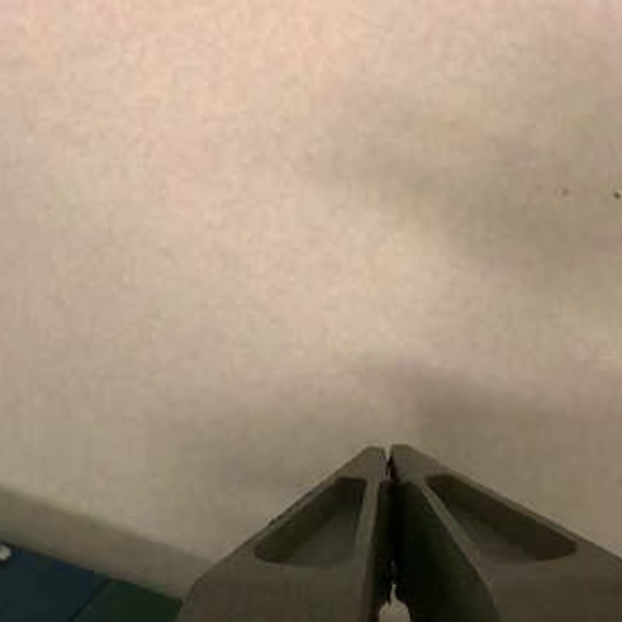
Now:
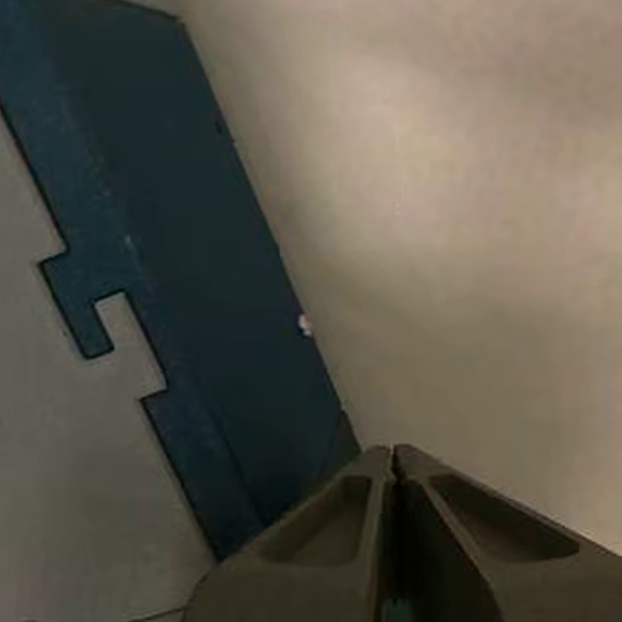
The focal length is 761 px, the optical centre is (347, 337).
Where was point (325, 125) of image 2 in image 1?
out of view
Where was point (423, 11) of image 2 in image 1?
hidden
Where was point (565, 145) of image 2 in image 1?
out of view
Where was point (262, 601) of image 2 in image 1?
on the gripper
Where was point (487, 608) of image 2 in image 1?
on the gripper
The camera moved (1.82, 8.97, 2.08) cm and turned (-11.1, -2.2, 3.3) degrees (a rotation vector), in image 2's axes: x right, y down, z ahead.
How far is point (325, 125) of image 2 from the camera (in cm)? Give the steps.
In image 1: out of view, so can't triangulate
Estimated depth: about 17.2 cm
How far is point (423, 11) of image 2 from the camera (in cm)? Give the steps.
In image 1: hidden, so can't triangulate
Estimated depth: about 16.3 cm
